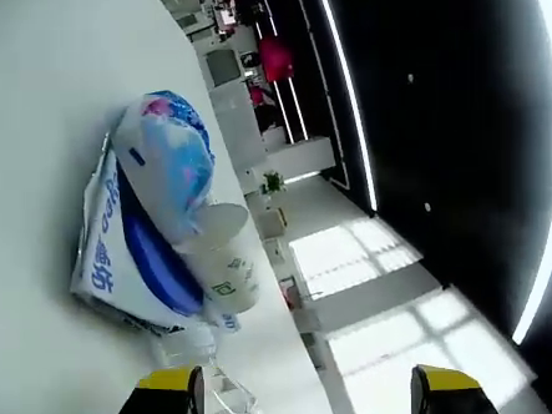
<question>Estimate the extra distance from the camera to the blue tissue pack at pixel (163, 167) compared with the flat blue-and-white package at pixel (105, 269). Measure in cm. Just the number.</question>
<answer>5.1</answer>
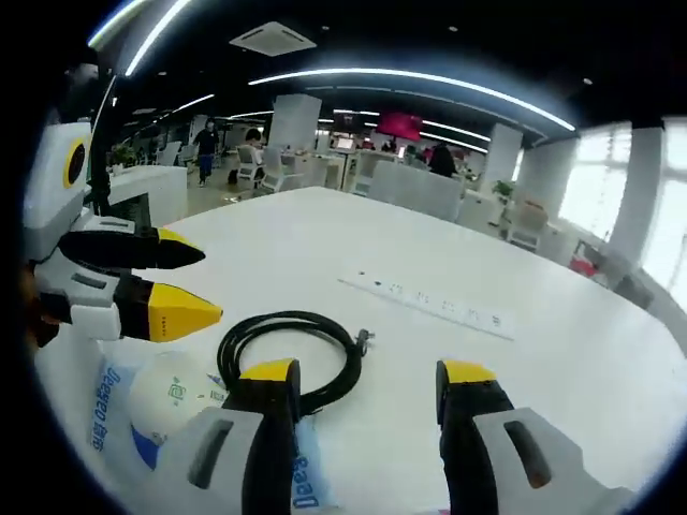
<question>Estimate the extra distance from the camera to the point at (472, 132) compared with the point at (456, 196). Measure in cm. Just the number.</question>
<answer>311.4</answer>
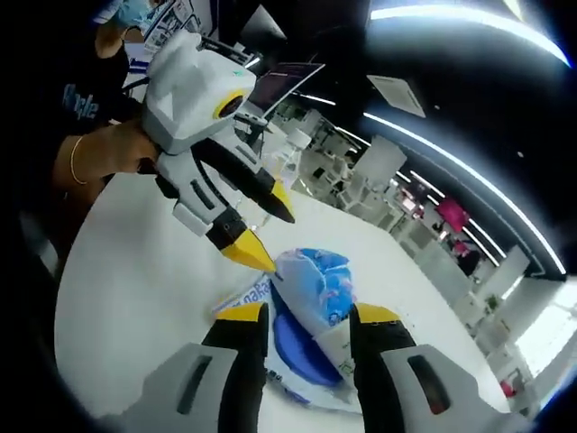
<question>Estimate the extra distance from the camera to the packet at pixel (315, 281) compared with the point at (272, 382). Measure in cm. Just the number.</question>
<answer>6.5</answer>
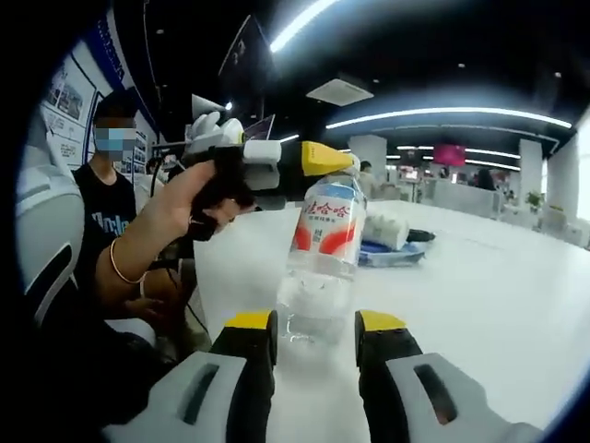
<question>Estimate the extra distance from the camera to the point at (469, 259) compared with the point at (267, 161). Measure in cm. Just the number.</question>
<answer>14.2</answer>
